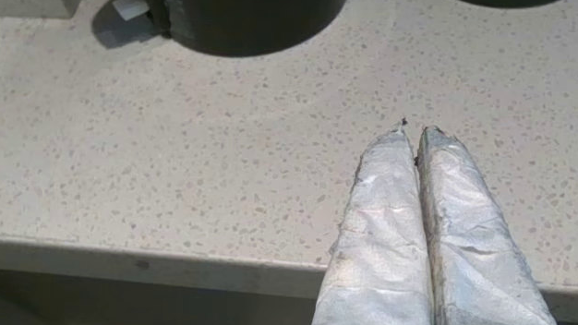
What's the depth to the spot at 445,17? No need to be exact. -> Maybe 40 cm.
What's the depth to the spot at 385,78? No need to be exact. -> Maybe 38 cm.
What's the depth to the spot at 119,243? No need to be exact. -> Maybe 33 cm.
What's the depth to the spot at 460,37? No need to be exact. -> Maybe 39 cm.
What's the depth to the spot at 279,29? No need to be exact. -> Maybe 38 cm.
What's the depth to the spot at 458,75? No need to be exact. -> Maybe 37 cm.
